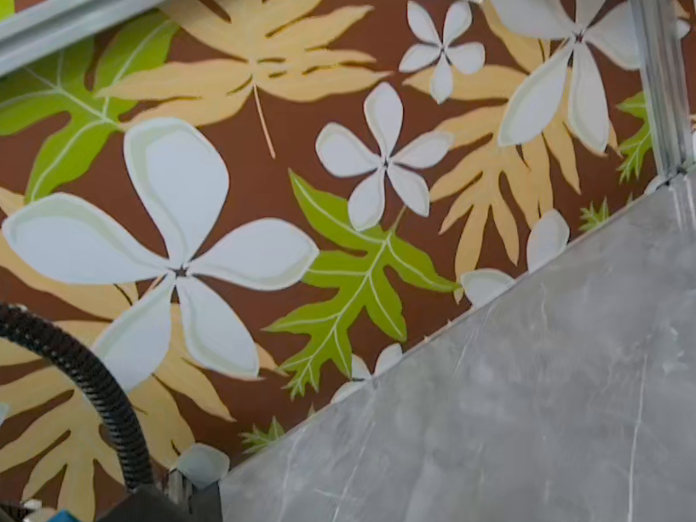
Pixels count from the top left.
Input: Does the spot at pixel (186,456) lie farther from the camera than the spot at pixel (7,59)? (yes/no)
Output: yes
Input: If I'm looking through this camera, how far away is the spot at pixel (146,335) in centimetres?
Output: approx. 63.2 centimeters
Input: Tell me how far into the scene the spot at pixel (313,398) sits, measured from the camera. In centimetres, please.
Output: approx. 71.2 centimeters
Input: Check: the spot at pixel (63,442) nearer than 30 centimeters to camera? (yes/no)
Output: no
